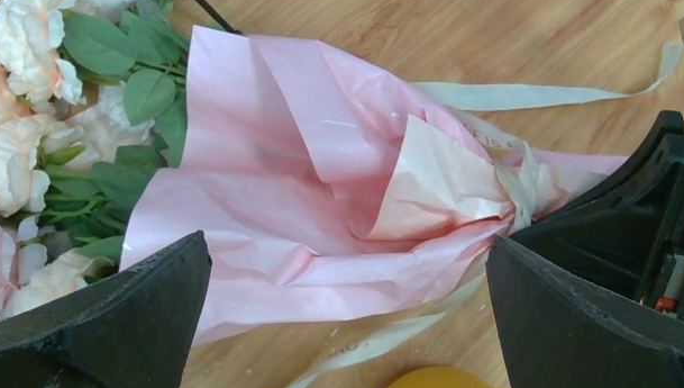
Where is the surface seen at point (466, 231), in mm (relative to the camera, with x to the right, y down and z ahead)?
(76, 23, 296)

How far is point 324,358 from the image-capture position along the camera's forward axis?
14.81 inches

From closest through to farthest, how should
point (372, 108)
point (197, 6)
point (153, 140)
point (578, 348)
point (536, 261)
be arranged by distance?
point (578, 348) → point (536, 261) → point (372, 108) → point (153, 140) → point (197, 6)

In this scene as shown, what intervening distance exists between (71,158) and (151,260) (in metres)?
0.242

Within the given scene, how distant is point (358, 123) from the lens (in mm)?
278

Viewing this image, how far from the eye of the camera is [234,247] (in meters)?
0.264

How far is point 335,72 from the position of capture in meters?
0.287

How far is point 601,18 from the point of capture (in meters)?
0.467

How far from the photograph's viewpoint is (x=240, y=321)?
28.3 cm

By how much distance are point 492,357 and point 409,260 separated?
0.175 m

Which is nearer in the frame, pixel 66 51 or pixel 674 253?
pixel 674 253

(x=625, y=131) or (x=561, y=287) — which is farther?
(x=625, y=131)

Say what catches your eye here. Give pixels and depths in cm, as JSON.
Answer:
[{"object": "flowers", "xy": [14, 138], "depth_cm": 30.1}]

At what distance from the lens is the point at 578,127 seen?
0.444 meters

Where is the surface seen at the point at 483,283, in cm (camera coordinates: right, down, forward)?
(11.9, 7.5, 40.6)

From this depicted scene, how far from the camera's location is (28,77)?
0.290m

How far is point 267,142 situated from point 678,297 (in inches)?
9.74
